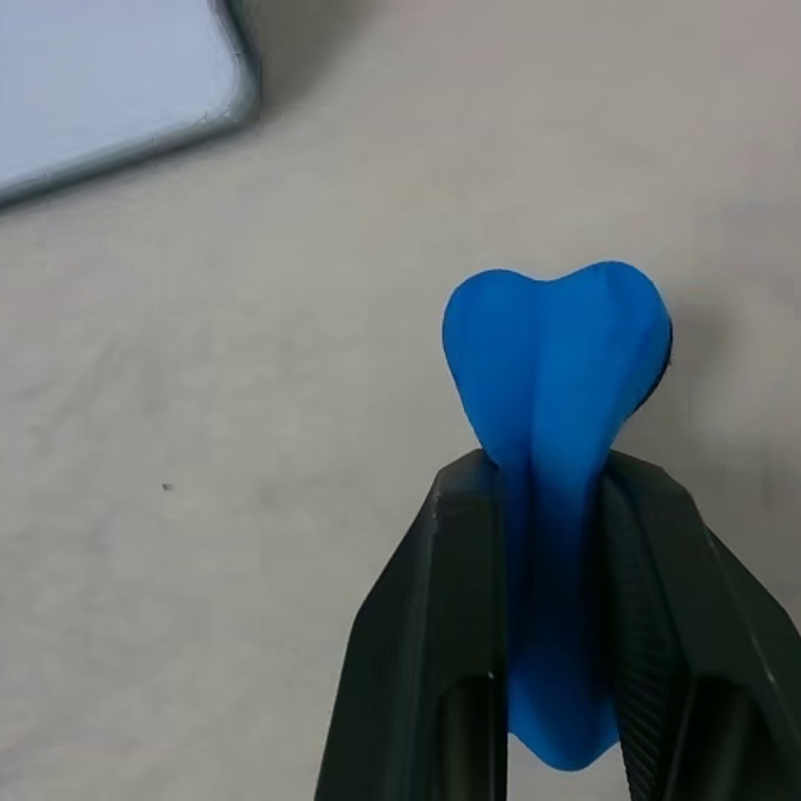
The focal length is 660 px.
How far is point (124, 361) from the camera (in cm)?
13.4
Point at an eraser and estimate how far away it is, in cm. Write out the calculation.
Pixel: (558, 359)
Endpoints: (553, 279), (585, 765)
Apparent size = √((585 − 553)² + (765 − 279)²) = 487 px
Actual size ≈ 6.5 cm
Depth = focal length × actual size / apparent size = 660 × 6.5 / 487 = 8.8 cm
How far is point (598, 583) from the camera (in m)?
0.084
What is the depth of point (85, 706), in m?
0.122
